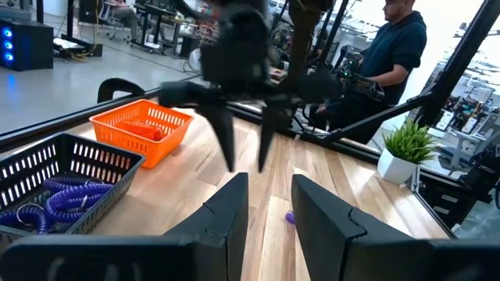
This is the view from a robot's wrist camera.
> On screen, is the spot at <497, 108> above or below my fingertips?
The spot at <497, 108> appears above the fingertips in the photo.
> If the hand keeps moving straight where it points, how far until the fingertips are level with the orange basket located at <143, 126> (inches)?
Roughly 13.8 in ahead of the tips.
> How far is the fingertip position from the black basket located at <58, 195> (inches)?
Roughly 10.5 in.
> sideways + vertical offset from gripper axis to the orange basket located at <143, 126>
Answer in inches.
Go 8.3 in to the left and 2.9 in down.
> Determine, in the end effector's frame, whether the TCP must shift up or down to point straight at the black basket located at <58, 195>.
For pointing at the black basket located at <58, 195>, the required vertical shift in the gripper frame is down.
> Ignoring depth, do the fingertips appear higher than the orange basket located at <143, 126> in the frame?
No.
